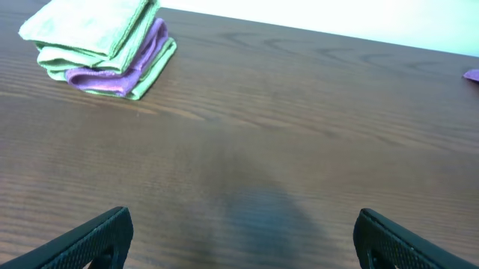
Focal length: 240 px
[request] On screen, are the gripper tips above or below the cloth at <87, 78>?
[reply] below
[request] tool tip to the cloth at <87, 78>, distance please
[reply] around 29.1cm
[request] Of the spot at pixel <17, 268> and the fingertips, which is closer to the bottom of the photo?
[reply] the spot at pixel <17, 268>
